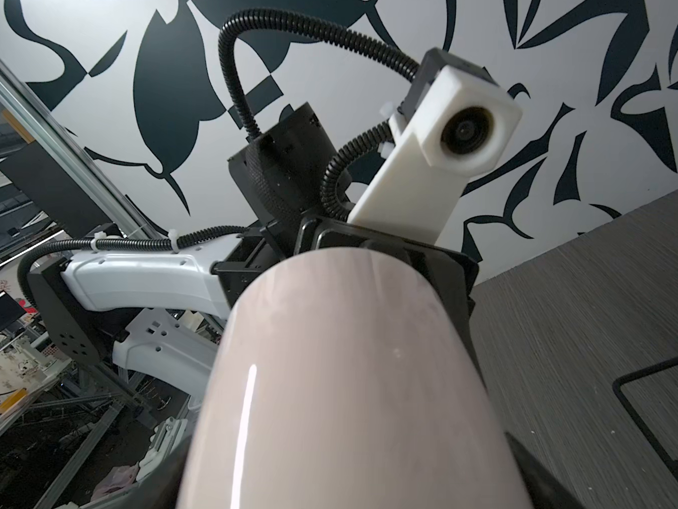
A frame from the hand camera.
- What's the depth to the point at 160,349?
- 39.5 centimetres
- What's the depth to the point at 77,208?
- 71.8 centimetres
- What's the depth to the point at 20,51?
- 56.4 centimetres
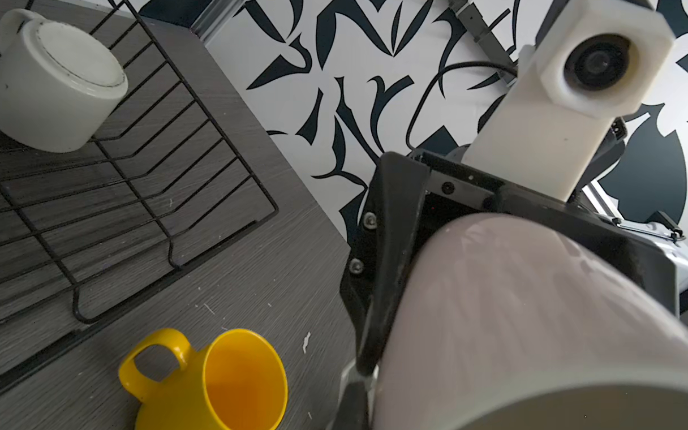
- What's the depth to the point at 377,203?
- 14.0 centimetres
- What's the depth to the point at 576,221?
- 14.5 centimetres
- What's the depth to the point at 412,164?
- 15.1 centimetres
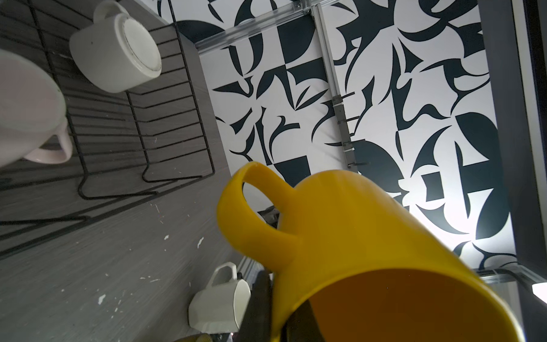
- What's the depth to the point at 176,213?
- 45.4 centimetres
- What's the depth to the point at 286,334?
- 6.4 centimetres
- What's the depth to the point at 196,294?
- 44.8 centimetres
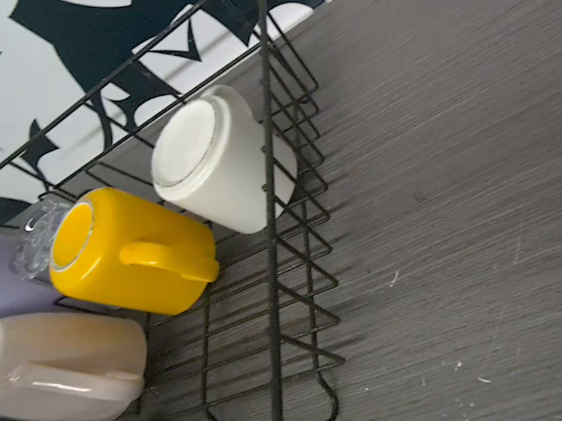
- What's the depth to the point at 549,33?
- 28.4 centimetres
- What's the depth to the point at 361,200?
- 35.8 centimetres
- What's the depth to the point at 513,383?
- 23.7 centimetres
